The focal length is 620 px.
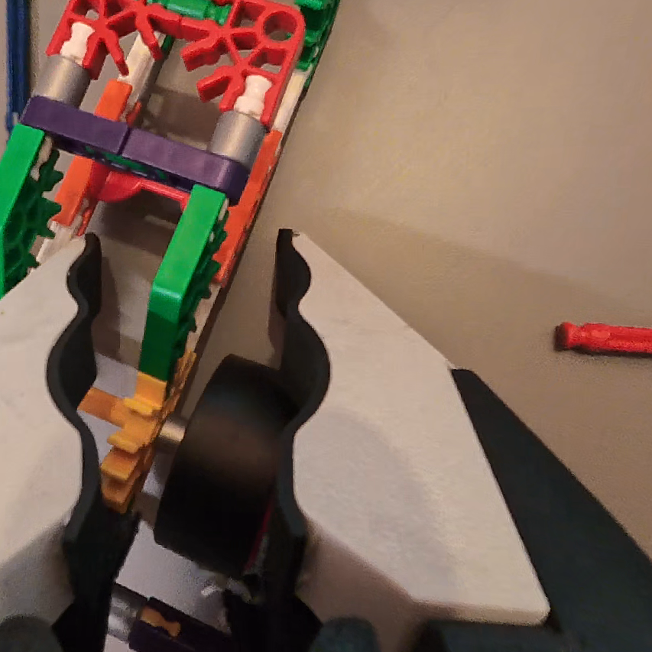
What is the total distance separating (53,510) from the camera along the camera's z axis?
0.067 meters

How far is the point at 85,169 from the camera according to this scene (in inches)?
5.23

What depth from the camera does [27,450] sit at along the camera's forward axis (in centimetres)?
7.3

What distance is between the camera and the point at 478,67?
0.157 m

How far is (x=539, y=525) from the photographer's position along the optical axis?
0.078 m

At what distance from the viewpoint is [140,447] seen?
11.5cm

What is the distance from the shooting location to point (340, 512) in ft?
0.243

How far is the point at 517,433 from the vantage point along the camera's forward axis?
9.0cm

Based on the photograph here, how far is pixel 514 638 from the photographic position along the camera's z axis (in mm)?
66
